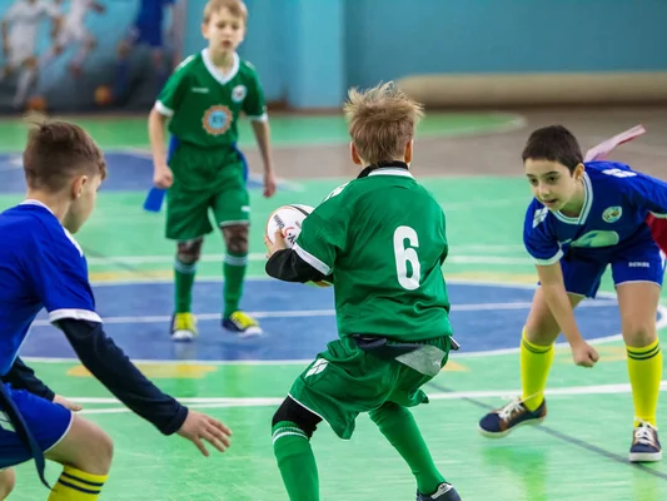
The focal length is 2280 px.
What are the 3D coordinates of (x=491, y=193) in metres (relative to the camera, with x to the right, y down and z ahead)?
(1.67, -0.60, 24.26)

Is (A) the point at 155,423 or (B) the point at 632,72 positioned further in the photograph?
(B) the point at 632,72

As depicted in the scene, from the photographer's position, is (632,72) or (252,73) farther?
(632,72)

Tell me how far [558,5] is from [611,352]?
112 feet

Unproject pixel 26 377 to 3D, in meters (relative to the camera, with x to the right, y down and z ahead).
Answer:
(-0.94, 0.39, 6.98)

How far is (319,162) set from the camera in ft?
96.5

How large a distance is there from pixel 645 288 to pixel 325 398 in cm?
254

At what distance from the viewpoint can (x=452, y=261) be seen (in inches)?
694

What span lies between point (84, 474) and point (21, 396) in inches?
11.1

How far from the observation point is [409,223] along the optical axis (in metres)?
7.36

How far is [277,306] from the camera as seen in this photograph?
1523 centimetres

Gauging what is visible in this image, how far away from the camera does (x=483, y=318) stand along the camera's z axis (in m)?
14.2

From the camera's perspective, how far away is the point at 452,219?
2105 cm

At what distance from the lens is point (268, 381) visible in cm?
1178

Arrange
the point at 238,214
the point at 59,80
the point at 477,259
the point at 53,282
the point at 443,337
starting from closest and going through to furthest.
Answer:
1. the point at 53,282
2. the point at 443,337
3. the point at 238,214
4. the point at 477,259
5. the point at 59,80

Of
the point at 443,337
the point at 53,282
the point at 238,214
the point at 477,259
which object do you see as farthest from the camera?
the point at 477,259

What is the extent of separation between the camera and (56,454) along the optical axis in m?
6.40

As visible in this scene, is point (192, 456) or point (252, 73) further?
point (252, 73)

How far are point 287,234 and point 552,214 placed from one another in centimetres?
183

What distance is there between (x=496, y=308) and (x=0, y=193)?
10.8m

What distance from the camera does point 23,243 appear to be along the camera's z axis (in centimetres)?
629

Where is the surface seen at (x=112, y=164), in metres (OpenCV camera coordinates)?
(-2.87, -1.11, 29.61)

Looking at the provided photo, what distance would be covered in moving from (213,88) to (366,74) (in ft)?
105
